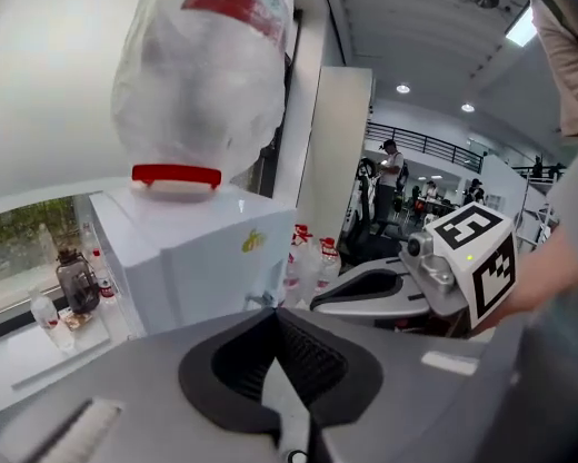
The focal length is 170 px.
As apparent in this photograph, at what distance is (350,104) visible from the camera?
1054mm

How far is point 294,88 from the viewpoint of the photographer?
115.9 centimetres

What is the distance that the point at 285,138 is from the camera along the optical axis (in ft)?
4.284

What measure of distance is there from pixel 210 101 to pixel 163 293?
0.622 feet

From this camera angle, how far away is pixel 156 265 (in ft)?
0.327

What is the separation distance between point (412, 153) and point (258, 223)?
27.864 feet

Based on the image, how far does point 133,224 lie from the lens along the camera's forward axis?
0.119m

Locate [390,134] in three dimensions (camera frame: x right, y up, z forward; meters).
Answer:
(4.415, 4.124, 6.047)

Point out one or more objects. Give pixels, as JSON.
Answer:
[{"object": "dark bottle", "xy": [75, 281]}, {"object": "window-side bench", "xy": [19, 360]}]

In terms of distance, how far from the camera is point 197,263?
133mm

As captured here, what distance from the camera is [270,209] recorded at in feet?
0.781

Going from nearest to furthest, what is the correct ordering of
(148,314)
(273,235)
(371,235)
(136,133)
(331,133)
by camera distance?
1. (148,314)
2. (136,133)
3. (273,235)
4. (331,133)
5. (371,235)

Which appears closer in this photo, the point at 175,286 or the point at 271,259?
the point at 175,286

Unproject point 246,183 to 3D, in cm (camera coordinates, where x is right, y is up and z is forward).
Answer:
(-37.7, 43.1, 142.3)

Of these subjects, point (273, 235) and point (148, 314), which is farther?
point (273, 235)

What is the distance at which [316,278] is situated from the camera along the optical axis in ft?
3.661

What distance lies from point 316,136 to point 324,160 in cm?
20.9

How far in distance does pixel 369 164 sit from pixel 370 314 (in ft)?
4.944
